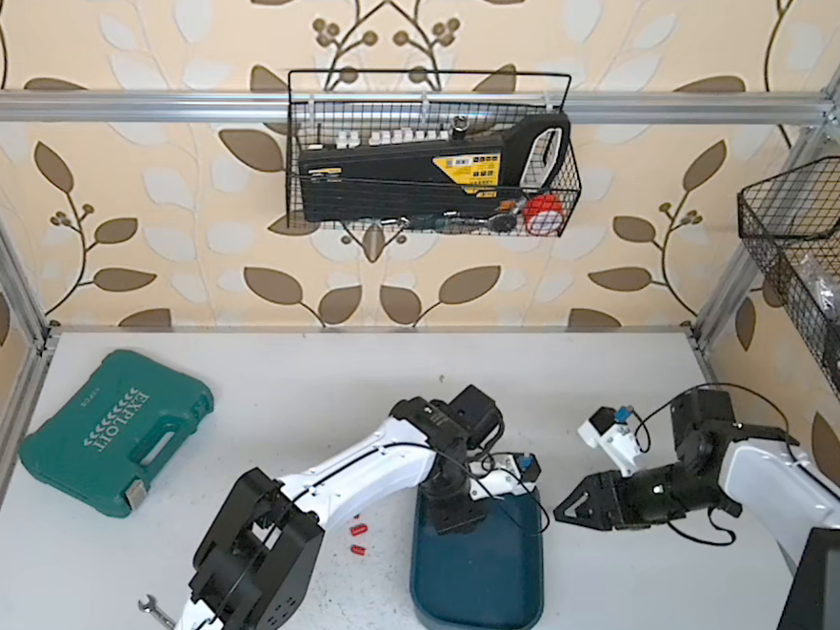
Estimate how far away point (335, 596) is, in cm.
92.4
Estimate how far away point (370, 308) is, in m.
1.236
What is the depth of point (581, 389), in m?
1.194
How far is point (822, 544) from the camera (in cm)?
48.6
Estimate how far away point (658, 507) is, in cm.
78.6
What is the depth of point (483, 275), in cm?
118.3
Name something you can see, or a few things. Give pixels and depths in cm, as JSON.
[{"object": "red round tape measure", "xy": [544, 214], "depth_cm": 88.1}, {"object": "black yellow tool case", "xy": [385, 183], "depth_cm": 84.8}]
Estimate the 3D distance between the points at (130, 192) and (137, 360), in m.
0.265
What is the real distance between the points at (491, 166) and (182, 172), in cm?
45.2
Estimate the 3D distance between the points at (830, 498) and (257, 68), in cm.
78.9
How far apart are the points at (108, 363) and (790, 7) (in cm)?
104.7
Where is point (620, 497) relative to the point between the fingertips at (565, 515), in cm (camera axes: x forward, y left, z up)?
-9.4, -3.1, 3.6
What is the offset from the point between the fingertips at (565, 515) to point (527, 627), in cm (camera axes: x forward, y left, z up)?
-6.1, 6.6, -12.4
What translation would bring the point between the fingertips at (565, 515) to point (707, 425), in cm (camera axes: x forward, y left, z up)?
-18.9, -8.0, 12.1
